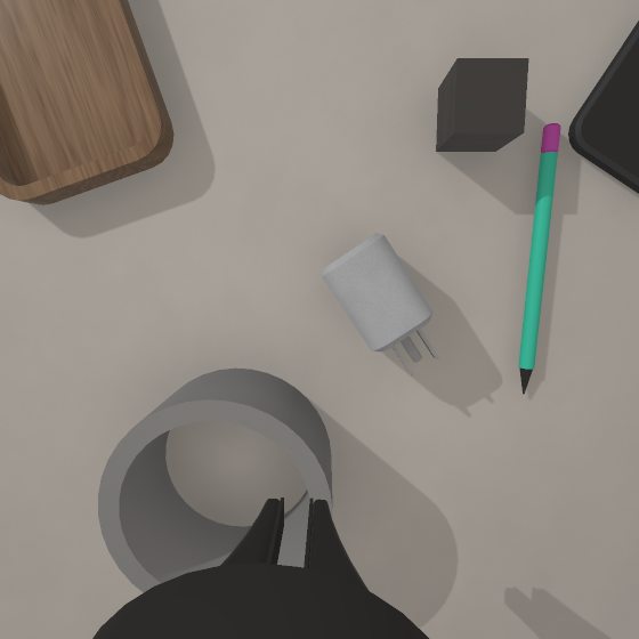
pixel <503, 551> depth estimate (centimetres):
21.6
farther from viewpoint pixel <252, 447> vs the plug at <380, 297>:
pixel <252, 447>
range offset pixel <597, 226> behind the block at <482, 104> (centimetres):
3.2
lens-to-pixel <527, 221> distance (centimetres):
19.3
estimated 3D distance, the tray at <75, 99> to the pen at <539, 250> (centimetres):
21.9
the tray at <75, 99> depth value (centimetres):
18.7
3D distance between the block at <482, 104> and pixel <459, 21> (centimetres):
5.2
